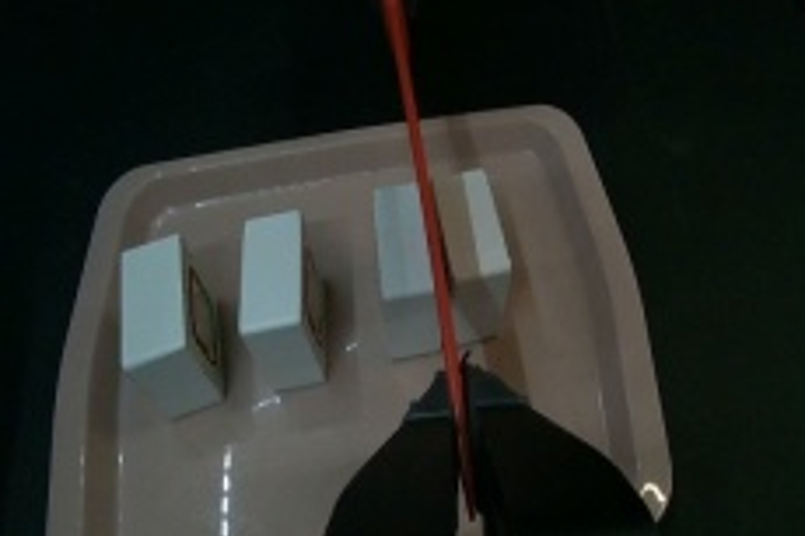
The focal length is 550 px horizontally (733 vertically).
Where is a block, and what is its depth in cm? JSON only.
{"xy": [173, 348], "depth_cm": 17.6}
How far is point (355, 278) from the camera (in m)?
0.220
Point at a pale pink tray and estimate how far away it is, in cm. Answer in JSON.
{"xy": [155, 527], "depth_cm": 18.5}
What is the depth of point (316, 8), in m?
0.279
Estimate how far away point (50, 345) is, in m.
0.211
